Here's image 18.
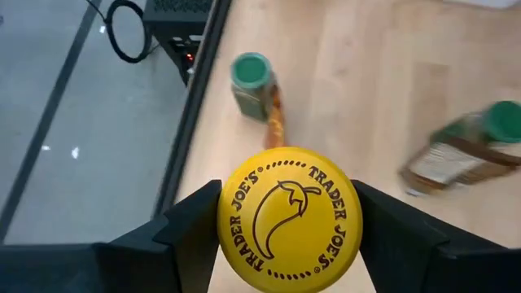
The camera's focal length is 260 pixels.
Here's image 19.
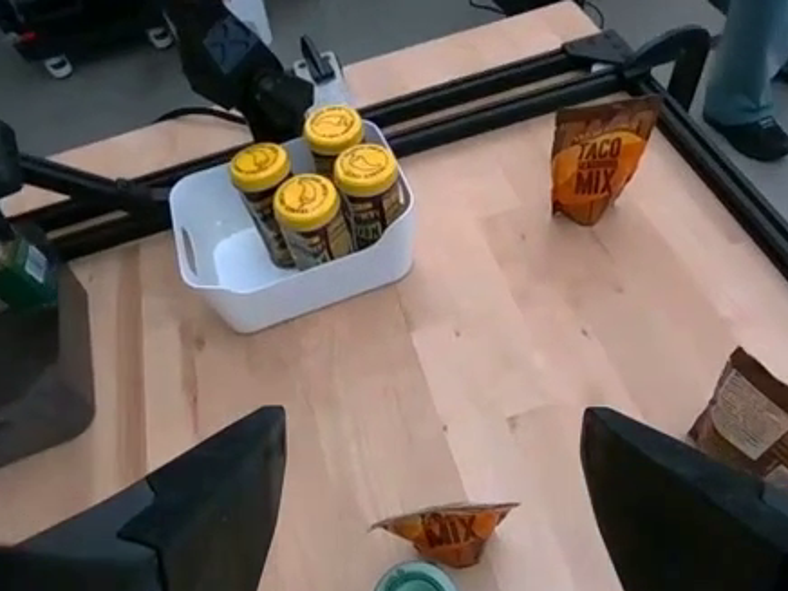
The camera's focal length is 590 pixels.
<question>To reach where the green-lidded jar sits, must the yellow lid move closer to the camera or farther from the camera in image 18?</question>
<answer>farther</answer>
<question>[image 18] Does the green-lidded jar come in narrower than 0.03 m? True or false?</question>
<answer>False</answer>
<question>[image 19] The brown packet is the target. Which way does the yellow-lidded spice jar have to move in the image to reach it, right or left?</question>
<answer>right</answer>
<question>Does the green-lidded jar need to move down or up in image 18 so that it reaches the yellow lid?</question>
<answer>down</answer>
